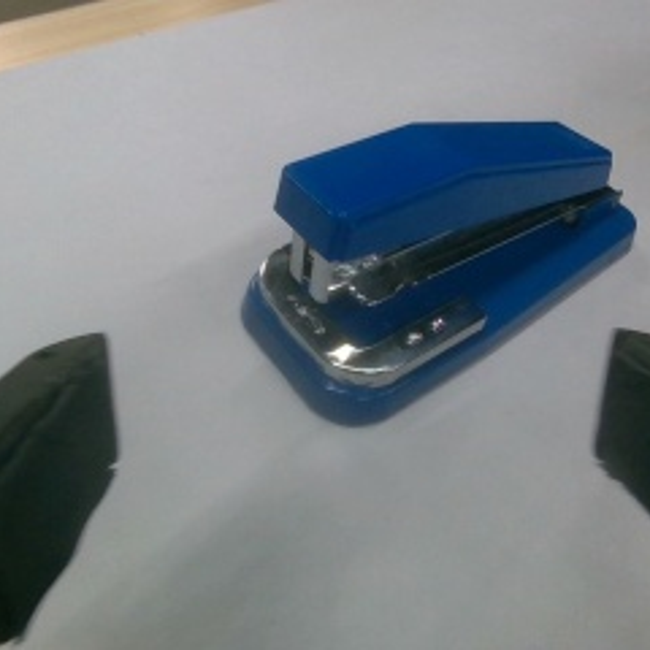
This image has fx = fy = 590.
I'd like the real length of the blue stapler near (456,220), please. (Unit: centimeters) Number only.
12
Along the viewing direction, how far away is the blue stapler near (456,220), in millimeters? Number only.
146
